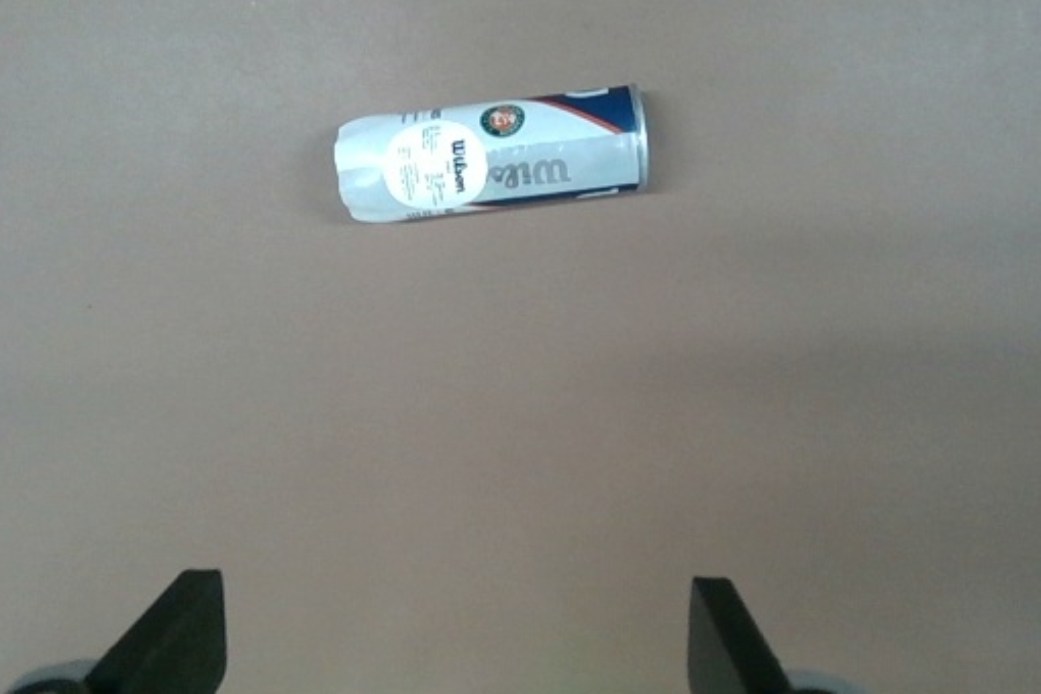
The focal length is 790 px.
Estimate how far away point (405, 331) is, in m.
0.634
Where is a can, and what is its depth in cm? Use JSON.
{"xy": [564, 145], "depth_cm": 52.8}
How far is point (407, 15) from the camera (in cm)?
58.1
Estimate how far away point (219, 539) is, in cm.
68.0
